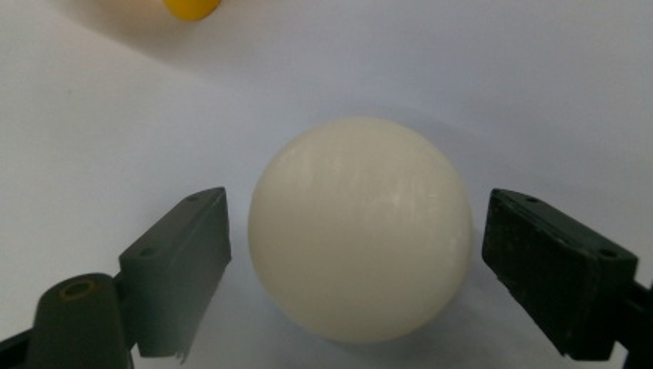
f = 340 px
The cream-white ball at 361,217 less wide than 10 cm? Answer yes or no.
Yes.
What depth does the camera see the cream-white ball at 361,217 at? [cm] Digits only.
9.1
